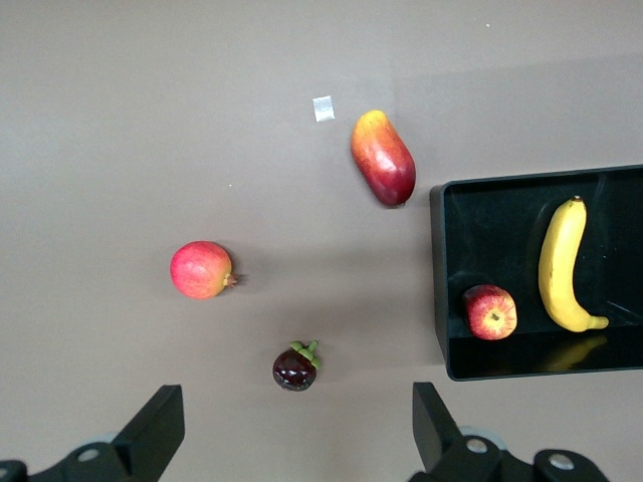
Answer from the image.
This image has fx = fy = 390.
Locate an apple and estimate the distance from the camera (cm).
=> x=489, y=312, 48.7 cm
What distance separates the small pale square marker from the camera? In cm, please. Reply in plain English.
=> 50.8 cm or so.
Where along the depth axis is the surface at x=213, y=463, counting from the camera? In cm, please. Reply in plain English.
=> I'd estimate 62.2 cm.
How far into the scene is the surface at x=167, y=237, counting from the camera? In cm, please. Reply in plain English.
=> I'd estimate 55.2 cm.
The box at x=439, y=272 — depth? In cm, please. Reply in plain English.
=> Its depth is about 48.3 cm.
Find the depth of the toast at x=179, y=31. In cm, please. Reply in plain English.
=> This photo doesn't show any toast.
